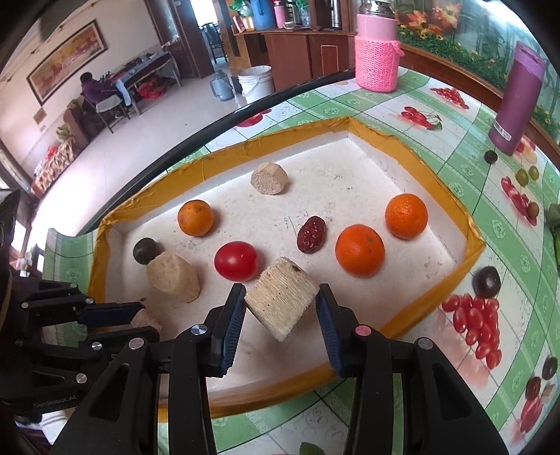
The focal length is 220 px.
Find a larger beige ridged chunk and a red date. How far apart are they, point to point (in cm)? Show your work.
Larger beige ridged chunk: at (172, 275), depth ≈ 13.5 cm
Red date: at (312, 232), depth ≈ 15.5 cm
Gap across the image ≈ 10.3 cm
Depth gap = 15.5 − 13.5 = 2.0 cm
Total distance = √(gap across the image² + depth gap²) = √(10.3² + 2.0²) = 10.5 cm
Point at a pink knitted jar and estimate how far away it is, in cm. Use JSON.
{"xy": [384, 76], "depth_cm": 25.2}
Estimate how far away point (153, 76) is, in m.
2.660
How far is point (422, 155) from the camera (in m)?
0.197
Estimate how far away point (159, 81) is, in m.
2.762
